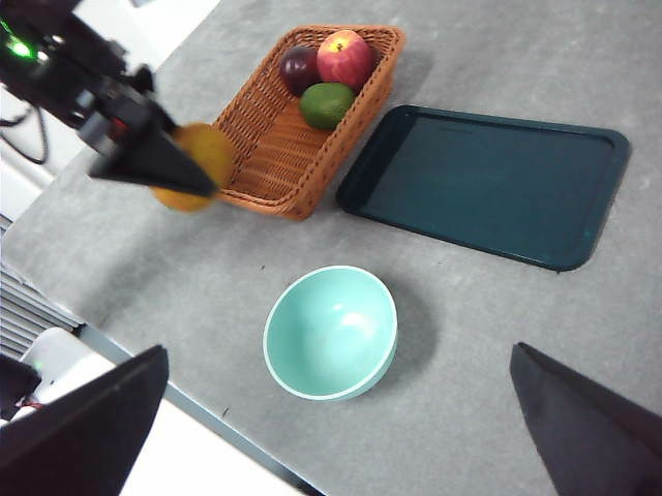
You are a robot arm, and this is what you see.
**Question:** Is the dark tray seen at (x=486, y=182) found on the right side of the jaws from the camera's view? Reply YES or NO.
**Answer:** YES

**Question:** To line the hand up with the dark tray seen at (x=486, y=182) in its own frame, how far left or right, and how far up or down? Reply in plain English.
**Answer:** The alignment correction needed for the dark tray seen at (x=486, y=182) in the tool frame is 5.9 inches right and 1.5 inches down.

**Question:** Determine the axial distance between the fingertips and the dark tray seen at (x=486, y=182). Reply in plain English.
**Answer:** In the gripper's forward direction, the gap from the tips to the dark tray seen at (x=486, y=182) measures 14.3 inches.

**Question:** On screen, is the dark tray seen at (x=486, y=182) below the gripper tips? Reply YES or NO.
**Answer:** NO.

